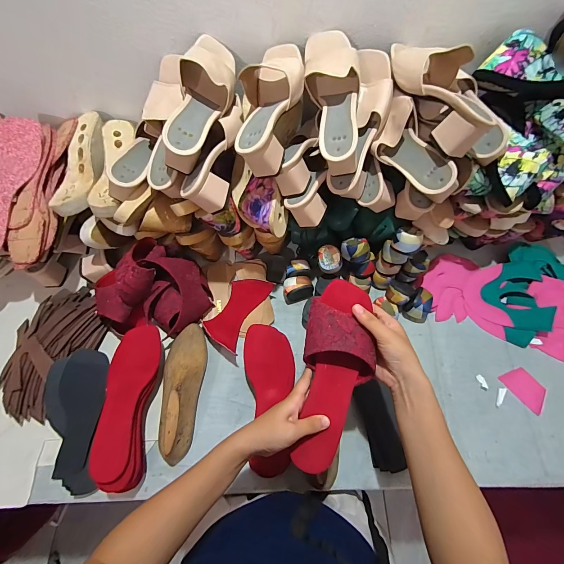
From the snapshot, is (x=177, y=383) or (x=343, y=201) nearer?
(x=177, y=383)

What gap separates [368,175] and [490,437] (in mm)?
517

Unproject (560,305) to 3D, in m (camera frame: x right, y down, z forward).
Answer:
(0.569, 0.049, 0.624)

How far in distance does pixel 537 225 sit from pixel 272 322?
63.4cm

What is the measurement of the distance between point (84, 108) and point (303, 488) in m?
0.831

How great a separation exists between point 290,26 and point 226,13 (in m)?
0.104

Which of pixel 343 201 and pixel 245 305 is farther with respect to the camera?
pixel 245 305

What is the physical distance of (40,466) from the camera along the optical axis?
53.6 cm

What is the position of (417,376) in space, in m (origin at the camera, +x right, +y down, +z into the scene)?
(0.162, 0.113, 0.363)

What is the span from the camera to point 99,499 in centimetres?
51.7

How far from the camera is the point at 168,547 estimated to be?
0.317 metres

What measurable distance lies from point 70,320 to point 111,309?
0.099 meters

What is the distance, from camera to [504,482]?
0.510m

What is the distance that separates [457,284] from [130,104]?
779 millimetres

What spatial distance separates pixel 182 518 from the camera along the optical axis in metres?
0.329

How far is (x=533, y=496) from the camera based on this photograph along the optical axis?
1.275 meters

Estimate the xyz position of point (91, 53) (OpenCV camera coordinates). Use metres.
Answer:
(-0.344, -0.411, 0.544)

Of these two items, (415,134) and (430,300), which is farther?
(430,300)

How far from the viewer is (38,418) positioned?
558 mm

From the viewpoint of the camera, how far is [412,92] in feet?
1.538

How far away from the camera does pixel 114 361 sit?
553 millimetres
